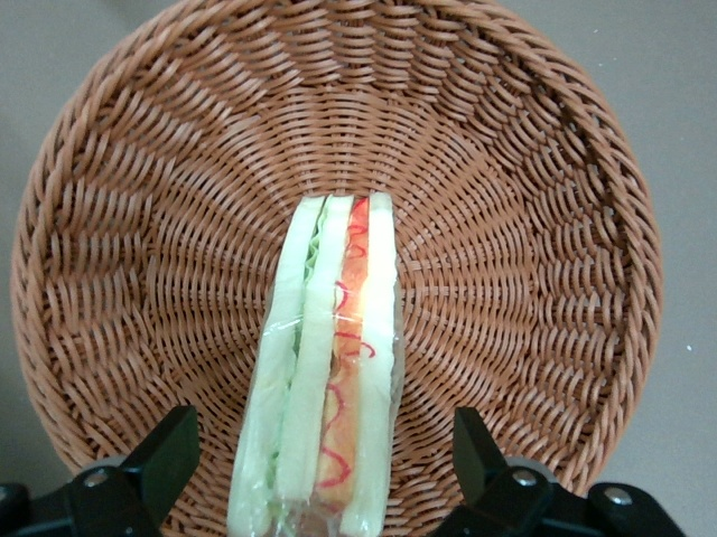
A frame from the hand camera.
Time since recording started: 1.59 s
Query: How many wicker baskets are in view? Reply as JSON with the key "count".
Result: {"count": 1}
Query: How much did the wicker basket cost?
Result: The photo can't tell me what the basket cost.
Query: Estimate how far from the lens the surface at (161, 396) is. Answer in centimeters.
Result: 23.3 cm
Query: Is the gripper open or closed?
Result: Open
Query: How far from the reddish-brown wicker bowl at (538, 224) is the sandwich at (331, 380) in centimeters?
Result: 15.1 cm
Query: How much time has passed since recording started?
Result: 1.59 s
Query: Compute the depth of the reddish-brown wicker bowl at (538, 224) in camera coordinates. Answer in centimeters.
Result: 23.7 cm
